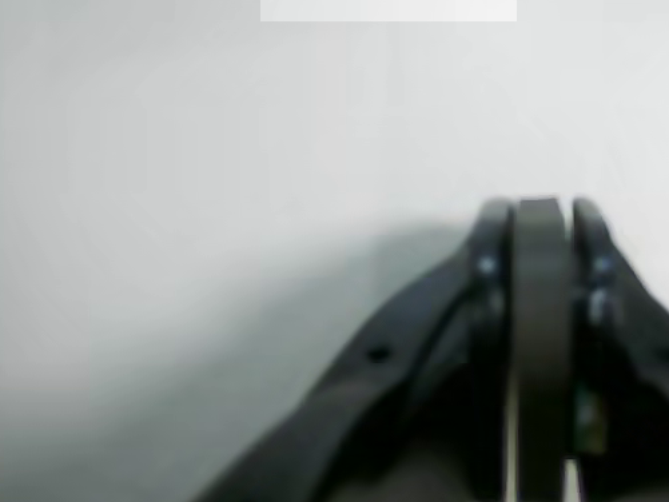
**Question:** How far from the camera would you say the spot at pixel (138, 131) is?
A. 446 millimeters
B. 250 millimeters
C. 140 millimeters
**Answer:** C. 140 millimeters

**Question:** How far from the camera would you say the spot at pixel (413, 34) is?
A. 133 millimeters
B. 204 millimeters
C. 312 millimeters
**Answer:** A. 133 millimeters

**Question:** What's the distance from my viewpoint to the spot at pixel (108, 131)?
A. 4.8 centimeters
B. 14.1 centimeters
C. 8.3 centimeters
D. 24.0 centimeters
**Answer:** B. 14.1 centimeters

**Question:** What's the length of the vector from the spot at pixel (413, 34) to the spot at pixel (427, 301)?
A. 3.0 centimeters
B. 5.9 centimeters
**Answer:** B. 5.9 centimeters

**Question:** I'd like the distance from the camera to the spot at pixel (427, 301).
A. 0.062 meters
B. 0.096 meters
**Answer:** B. 0.096 meters

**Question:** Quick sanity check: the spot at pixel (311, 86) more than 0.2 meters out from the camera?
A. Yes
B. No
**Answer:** B. No

